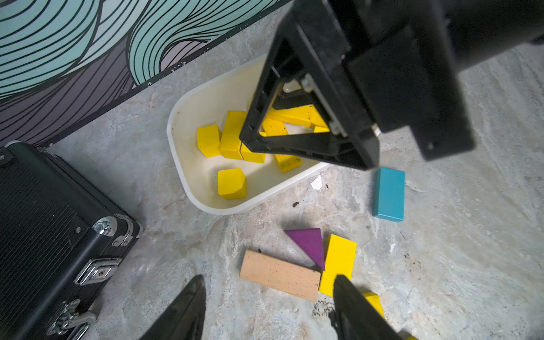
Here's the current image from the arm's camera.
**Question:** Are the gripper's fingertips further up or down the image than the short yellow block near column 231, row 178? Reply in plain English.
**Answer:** In the image, the gripper's fingertips appear further down.

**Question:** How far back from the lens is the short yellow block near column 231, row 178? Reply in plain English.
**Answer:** That's 23.9 centimetres.

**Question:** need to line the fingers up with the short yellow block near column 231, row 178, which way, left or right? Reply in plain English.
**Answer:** I'm going with left.

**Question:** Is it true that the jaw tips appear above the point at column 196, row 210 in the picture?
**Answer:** No.

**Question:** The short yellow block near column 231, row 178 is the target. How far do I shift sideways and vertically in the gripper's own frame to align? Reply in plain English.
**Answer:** It's 4.6 centimetres left and 2.6 centimetres down.

